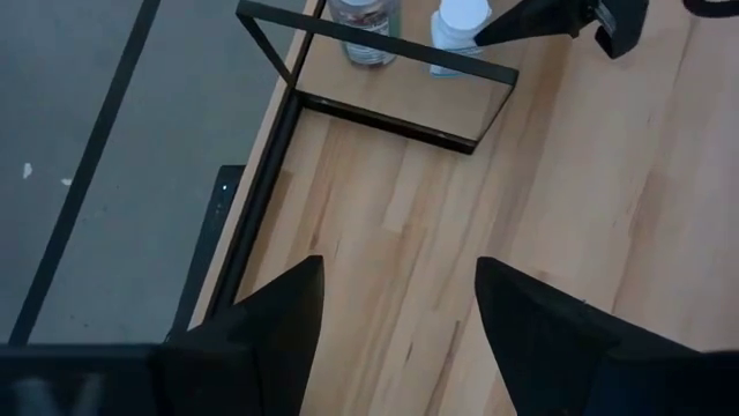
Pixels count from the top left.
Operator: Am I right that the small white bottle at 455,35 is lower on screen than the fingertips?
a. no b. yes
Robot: a.
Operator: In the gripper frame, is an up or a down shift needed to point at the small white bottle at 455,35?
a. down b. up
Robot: b.
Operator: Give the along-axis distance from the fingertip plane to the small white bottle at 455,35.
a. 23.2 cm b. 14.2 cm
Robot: a.
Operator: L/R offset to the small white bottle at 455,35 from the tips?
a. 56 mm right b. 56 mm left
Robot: a.
